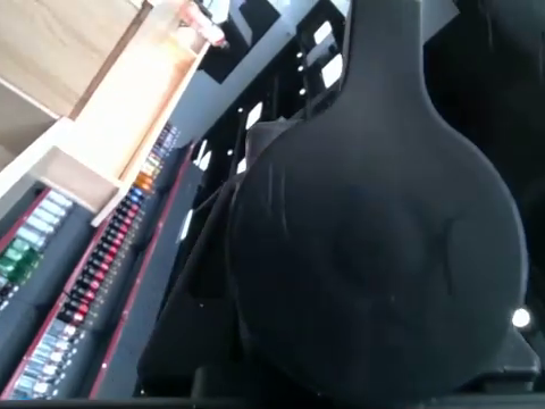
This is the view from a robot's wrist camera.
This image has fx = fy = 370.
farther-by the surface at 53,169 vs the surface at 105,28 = 16.6 cm
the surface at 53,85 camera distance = 71.7 cm
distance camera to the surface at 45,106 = 74.0 cm
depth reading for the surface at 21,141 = 76.5 cm
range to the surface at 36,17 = 64.8 cm
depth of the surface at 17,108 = 72.8 cm
